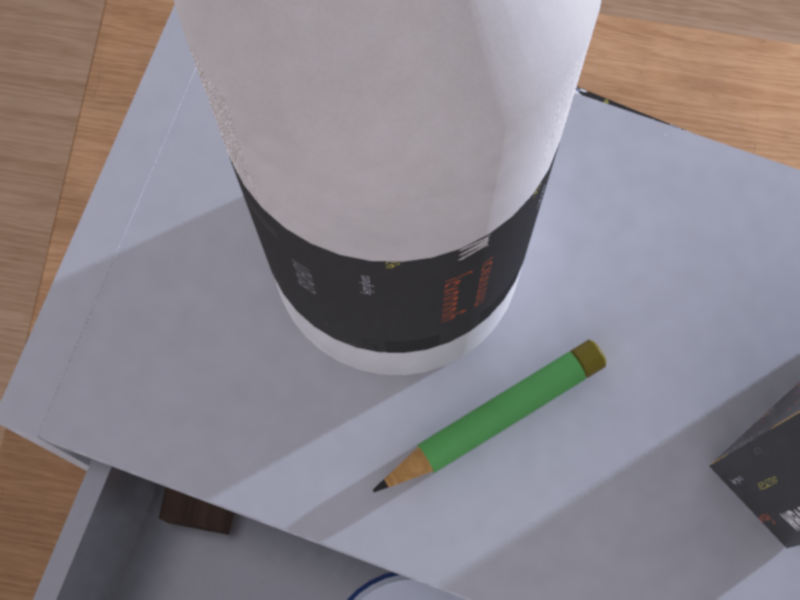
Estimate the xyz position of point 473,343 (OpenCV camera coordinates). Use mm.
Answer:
(25, 15, 497)

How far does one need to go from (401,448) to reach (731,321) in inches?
4.92

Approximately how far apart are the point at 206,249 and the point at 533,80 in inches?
10.18

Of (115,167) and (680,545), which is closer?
(680,545)

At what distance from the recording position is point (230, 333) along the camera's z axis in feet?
1.674

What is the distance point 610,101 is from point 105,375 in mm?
693

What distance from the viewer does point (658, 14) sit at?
209.9 centimetres

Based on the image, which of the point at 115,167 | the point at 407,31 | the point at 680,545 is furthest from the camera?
the point at 115,167

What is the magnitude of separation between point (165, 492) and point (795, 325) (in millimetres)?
267

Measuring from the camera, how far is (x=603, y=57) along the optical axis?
3.764 ft

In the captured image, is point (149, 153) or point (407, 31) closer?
point (407, 31)

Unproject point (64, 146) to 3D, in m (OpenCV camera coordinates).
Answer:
(-0.478, -0.219, 2.057)

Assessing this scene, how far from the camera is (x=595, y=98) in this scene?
112.1 centimetres

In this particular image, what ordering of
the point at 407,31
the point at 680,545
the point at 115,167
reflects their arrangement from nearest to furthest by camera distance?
the point at 407,31, the point at 680,545, the point at 115,167

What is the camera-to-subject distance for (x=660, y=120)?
1.118 m

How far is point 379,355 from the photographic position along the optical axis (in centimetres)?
47.3

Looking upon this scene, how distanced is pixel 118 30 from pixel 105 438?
71.5 centimetres

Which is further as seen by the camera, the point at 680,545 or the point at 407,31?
the point at 680,545

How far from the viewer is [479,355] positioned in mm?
508

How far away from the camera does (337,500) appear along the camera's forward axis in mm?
496

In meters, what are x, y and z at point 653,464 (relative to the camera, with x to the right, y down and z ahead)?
(0.087, 0.057, 0.499)

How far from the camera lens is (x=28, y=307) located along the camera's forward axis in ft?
6.572

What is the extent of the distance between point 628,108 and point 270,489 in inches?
27.32
